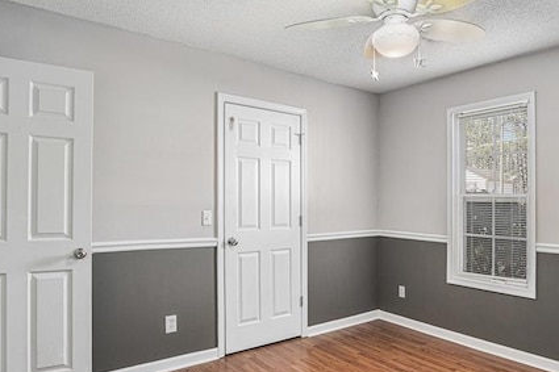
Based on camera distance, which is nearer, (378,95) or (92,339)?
(92,339)

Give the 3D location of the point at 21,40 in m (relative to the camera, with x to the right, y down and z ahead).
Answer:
(-1.62, -0.92, 2.95)

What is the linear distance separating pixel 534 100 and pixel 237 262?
280 cm

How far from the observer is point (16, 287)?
2.68 metres

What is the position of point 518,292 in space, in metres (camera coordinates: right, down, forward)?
(1.98, 0.88, 3.25)

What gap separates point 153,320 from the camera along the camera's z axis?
3.26m

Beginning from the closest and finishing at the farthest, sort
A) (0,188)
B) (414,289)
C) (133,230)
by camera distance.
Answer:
(0,188) < (133,230) < (414,289)

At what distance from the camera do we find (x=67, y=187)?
9.34ft

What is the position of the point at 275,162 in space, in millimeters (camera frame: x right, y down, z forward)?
(-23, -214, 3949)

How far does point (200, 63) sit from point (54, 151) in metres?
1.32

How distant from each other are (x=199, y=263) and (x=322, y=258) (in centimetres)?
132

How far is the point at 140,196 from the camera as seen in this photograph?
10.7 ft

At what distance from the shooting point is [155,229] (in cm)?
332

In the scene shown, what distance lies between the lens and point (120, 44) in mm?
3252

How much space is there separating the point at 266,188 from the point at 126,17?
1692 millimetres

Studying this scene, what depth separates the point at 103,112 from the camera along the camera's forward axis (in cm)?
317

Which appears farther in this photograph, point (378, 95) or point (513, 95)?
point (378, 95)

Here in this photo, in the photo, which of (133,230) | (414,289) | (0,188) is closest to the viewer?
(0,188)

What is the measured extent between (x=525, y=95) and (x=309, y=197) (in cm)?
211

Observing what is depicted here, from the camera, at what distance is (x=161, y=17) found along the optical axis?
3.01 m

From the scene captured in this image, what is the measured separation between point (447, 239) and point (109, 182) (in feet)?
9.62

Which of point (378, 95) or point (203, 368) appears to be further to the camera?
point (378, 95)

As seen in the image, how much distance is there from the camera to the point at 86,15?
3.05 meters
